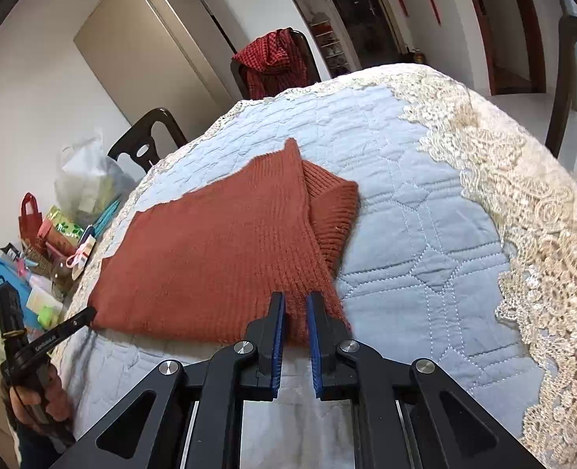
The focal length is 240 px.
Depth to the surface at (x=201, y=341), please. In centimetres, please.
Answer: about 14.1 cm
Give a pixel on the sweater, and its distance along the optical axis in centimetres.
Answer: (x=218, y=258), 17.0 cm
Judging from the image, how far is the surface at (x=235, y=225) from the surface at (x=106, y=292)? In centimetres, please.
Answer: about 20.6 cm
At which pixel can you see the table, and how far away, in centimetres?
Answer: (x=436, y=218), 13.5 cm
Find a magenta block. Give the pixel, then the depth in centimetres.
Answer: not in frame
